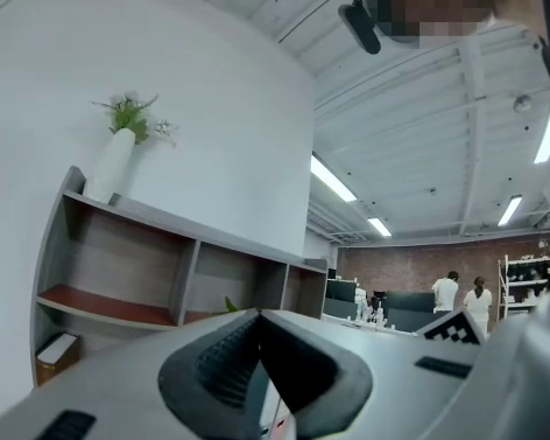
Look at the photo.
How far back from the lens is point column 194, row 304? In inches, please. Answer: From where the picture was taken, point column 194, row 304 is about 18.1 inches away.
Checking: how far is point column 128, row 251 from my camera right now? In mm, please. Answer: The camera sees point column 128, row 251 at a depth of 358 millimetres.
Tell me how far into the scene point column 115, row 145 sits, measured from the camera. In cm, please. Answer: The z-distance from the camera to point column 115, row 145 is 29.7 centimetres.
